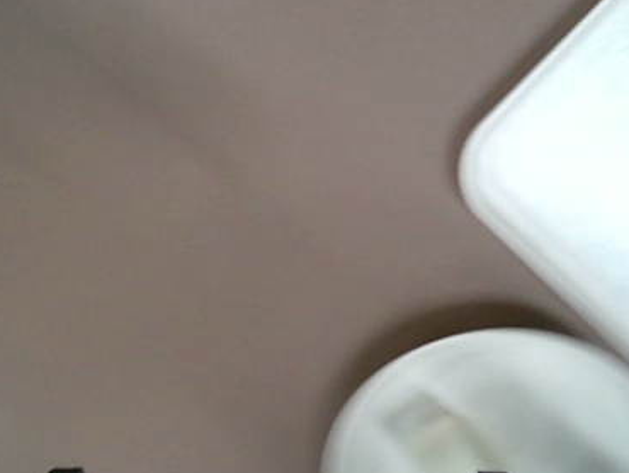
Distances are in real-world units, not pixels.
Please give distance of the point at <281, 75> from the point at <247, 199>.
6.7 centimeters.
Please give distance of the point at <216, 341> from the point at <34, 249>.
11.3 centimeters.
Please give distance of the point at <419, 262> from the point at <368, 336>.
5.2 centimeters.
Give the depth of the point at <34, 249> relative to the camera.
36.7 centimeters.
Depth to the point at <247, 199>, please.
35.3 centimeters.
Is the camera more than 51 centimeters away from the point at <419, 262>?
No.
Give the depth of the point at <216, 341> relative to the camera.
38.0 centimeters.
